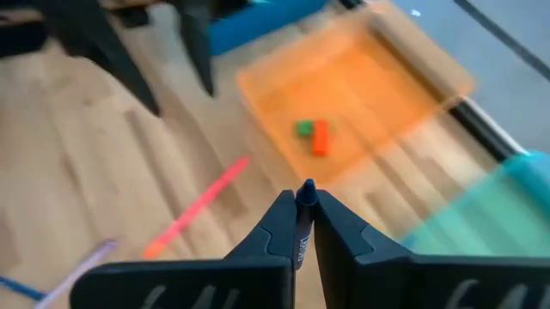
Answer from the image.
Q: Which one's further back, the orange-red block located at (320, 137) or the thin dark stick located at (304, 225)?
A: orange-red block
